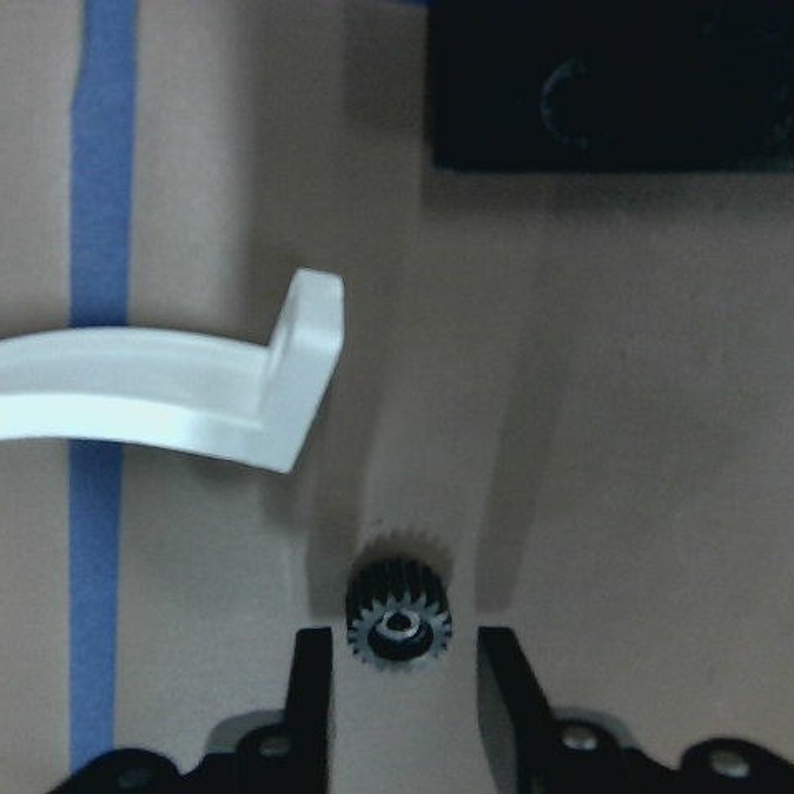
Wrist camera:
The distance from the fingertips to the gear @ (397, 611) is 1.6 cm.
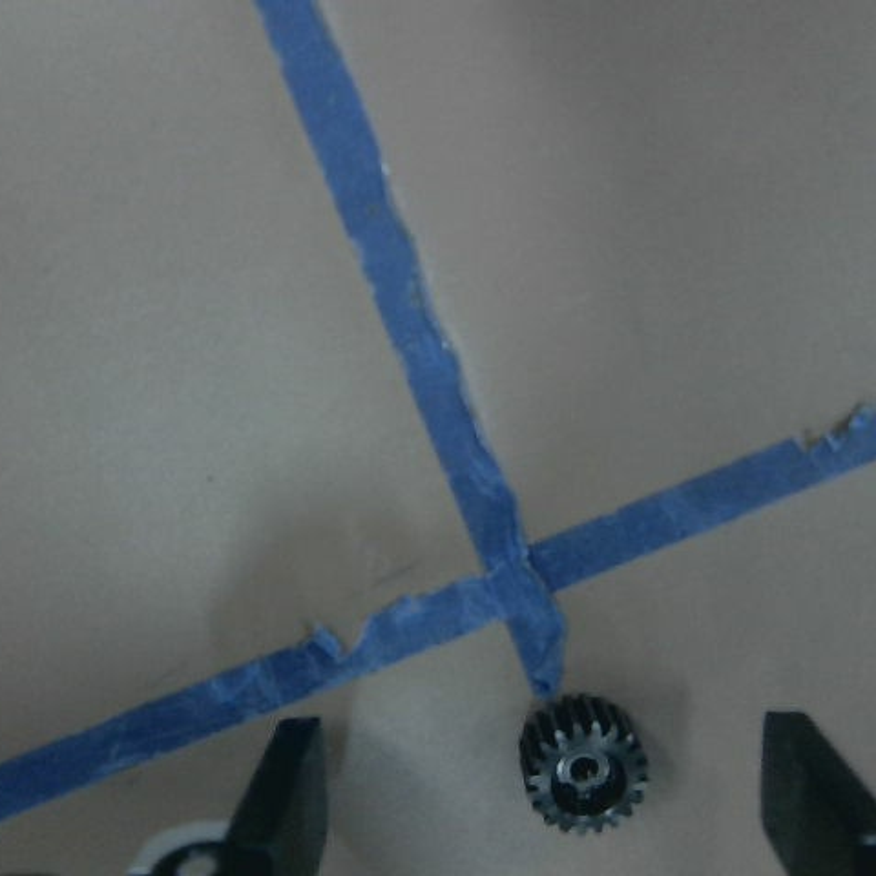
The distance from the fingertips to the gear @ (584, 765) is 1.3 cm.
